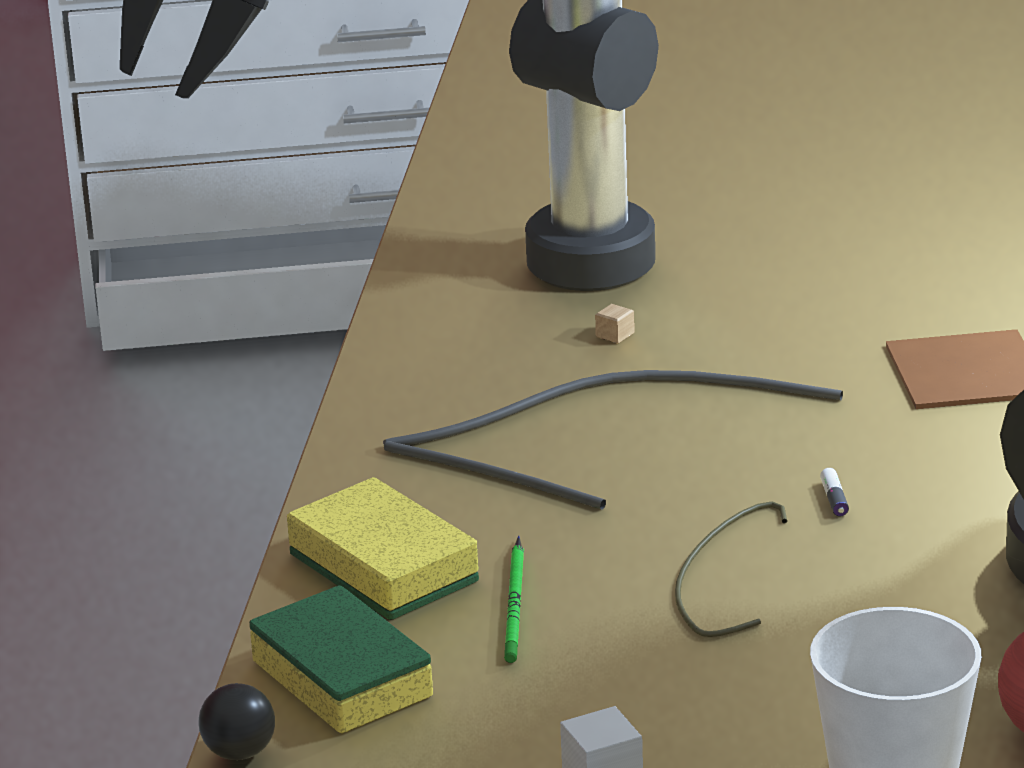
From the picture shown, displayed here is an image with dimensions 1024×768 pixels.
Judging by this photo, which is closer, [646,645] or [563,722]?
[563,722]

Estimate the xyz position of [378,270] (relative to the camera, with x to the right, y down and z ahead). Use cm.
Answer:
(-9.8, -8.3, 232.5)

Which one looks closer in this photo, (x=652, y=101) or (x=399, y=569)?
(x=399, y=569)

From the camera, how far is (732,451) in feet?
6.78

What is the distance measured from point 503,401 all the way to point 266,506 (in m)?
1.35

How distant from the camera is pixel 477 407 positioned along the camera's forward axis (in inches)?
84.01

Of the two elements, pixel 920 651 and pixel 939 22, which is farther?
pixel 939 22

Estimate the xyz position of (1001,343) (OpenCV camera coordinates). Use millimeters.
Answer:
(335, -28, 2174)

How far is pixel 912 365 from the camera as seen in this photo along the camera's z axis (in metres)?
2.15

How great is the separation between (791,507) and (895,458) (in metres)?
0.09

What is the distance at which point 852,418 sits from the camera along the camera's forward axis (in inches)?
82.61

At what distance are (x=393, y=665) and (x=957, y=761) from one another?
12.96 inches

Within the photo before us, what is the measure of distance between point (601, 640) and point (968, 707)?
278mm

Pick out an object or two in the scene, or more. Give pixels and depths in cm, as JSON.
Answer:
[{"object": "sponge", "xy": [341, 658], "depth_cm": 181.6}, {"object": "tile", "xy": [960, 368], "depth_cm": 214.5}]

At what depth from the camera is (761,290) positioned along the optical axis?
2.27 meters

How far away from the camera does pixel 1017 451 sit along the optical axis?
1873mm

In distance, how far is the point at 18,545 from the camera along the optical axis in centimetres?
340.9

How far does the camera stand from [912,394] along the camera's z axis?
2116 mm
